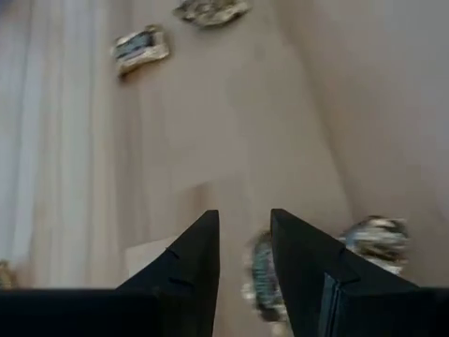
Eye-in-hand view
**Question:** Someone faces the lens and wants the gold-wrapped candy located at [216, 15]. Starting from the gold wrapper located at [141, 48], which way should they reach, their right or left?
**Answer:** Left.

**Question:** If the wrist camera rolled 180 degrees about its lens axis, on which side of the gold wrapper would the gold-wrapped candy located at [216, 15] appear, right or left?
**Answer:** Left.

